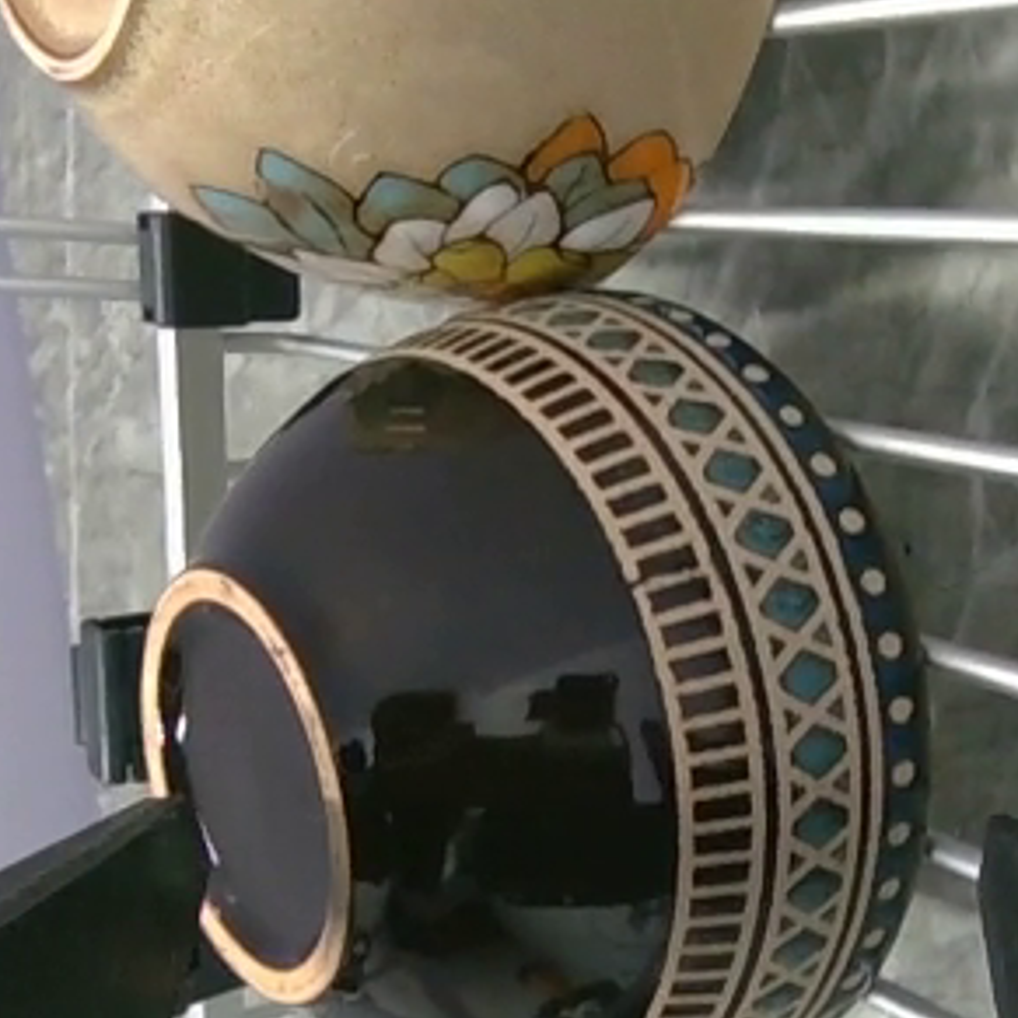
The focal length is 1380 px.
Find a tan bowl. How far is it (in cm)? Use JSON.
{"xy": [418, 57], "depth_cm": 14.7}
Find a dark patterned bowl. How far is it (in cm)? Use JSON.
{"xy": [533, 687], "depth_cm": 14.3}
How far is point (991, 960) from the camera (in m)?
0.143
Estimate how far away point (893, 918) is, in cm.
16.6
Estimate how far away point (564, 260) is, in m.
0.179
